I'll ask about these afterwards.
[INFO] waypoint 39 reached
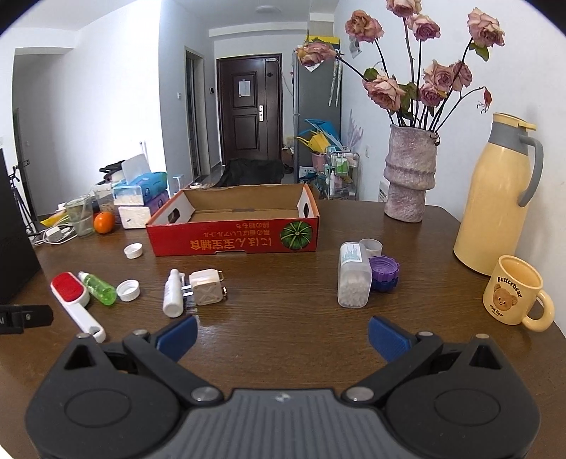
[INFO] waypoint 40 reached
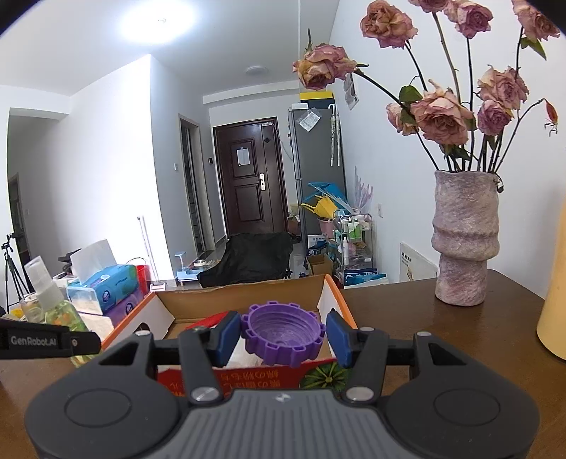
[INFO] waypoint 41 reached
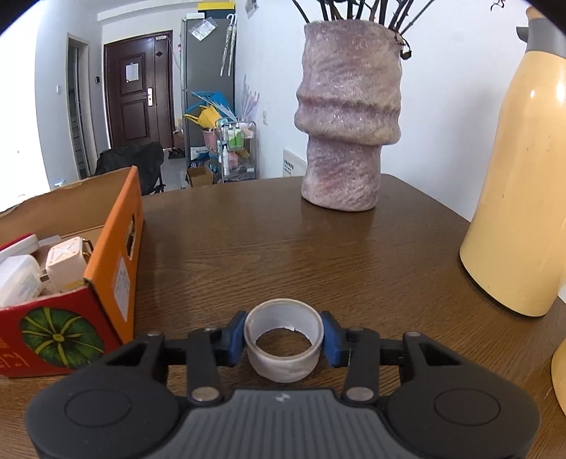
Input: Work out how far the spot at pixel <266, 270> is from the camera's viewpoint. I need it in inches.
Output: 9.0 inches or so.
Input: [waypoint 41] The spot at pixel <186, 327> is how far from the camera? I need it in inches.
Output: It's 6.8 inches away.
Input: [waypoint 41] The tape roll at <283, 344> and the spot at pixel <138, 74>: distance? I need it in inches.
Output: Just about 183.5 inches.
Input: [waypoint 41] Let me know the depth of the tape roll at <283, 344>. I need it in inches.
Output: 6.2 inches, roughly.
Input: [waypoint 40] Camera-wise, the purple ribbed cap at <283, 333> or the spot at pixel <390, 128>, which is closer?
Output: The purple ribbed cap at <283, 333> sits closer.
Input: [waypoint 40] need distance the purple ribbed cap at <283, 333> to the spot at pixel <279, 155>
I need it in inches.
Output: Approximately 182.2 inches.
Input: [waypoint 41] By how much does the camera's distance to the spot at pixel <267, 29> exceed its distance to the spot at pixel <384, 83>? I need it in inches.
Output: Estimated 36.7 inches.
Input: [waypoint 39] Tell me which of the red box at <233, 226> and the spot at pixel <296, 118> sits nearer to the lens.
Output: Closer: the red box at <233, 226>
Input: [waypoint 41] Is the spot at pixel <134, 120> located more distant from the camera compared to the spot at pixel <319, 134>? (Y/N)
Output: Y
